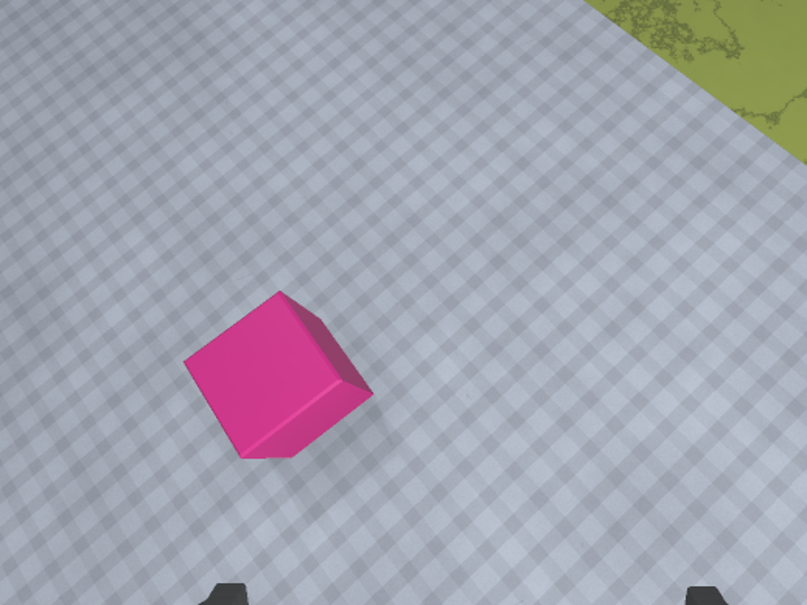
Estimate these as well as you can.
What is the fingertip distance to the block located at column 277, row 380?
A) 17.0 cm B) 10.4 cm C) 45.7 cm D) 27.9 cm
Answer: B) 10.4 cm
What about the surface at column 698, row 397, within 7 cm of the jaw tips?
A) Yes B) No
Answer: B) No
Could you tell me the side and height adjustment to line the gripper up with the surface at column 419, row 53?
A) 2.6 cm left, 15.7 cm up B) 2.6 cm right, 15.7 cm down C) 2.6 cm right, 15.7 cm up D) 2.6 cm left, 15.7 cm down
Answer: A) 2.6 cm left, 15.7 cm up
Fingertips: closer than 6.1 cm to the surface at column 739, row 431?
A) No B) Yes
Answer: A) No
